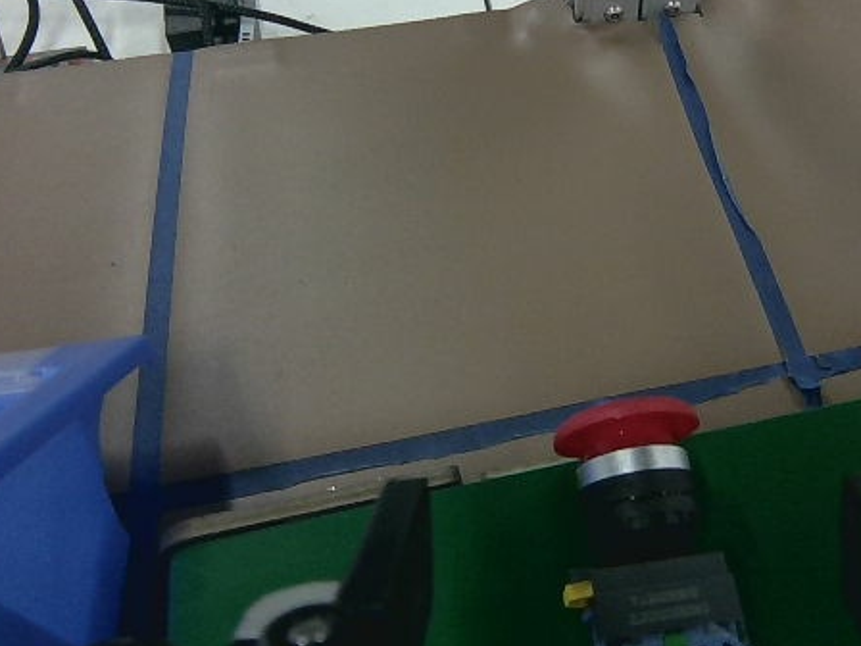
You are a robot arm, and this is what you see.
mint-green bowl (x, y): not visible
red button position in the image: column 629, row 435
